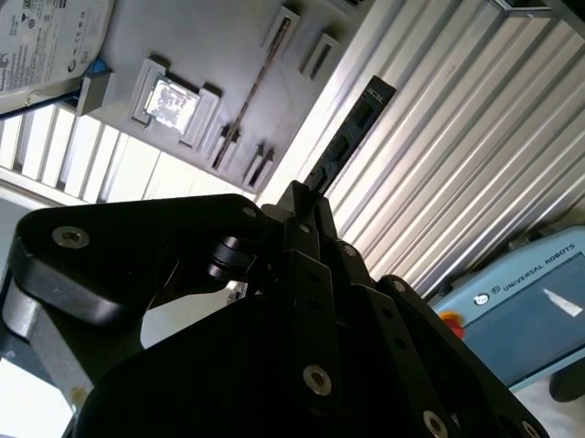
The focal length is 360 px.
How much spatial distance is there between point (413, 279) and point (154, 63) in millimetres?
348

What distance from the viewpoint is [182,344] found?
68 millimetres

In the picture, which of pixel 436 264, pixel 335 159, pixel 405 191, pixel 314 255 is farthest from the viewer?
pixel 436 264

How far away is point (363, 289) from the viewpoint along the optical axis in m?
0.098

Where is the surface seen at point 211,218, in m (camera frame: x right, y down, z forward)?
(-0.022, 0.000, 0.098)

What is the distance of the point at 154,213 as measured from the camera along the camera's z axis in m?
0.090

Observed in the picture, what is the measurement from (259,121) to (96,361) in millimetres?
280

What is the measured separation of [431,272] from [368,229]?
3.95 inches

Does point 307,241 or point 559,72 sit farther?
point 559,72

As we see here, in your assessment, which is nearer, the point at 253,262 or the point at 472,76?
the point at 253,262

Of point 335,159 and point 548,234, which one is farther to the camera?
point 548,234

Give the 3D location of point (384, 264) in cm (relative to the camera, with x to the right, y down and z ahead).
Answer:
(10.5, 5.2, 41.2)

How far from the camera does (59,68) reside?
0.240m

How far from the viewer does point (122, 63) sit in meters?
0.292

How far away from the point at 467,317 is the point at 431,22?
306 mm

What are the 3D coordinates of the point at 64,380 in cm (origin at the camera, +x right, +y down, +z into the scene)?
(-4.1, 3.0, 6.5)

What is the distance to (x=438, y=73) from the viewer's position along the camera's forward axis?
31.0 cm

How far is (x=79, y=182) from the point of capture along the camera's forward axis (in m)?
0.353

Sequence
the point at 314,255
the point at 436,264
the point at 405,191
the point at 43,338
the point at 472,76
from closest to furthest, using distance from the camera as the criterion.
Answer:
the point at 43,338 < the point at 314,255 < the point at 472,76 < the point at 405,191 < the point at 436,264

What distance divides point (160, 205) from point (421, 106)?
0.293 metres

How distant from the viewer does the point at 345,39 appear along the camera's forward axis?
11.47 inches

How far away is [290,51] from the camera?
0.292m

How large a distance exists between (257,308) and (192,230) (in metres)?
0.026
